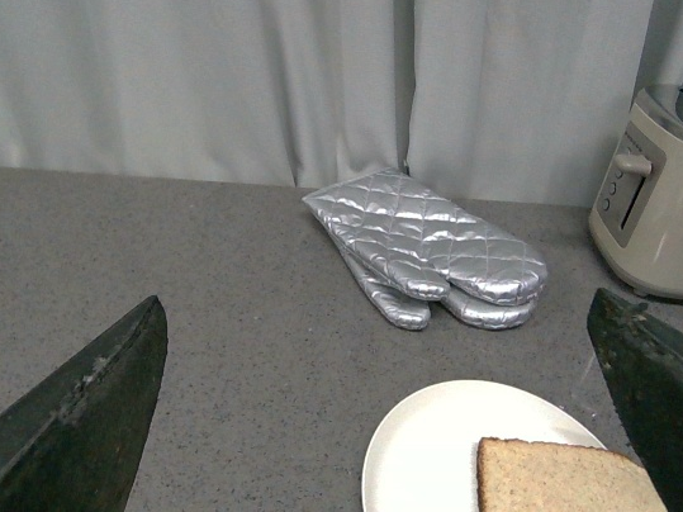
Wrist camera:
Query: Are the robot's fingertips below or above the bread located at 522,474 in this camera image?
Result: Above.
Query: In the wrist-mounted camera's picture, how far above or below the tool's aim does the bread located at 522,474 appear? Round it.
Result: Down 0.27 m.
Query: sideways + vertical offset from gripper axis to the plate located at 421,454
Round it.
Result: Right 0.06 m; down 0.28 m.
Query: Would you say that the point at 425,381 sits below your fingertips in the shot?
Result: Yes.
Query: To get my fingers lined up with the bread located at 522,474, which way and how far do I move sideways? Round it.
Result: Right 0.13 m.
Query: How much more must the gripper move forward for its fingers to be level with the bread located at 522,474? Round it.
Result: Approx. 0.14 m.
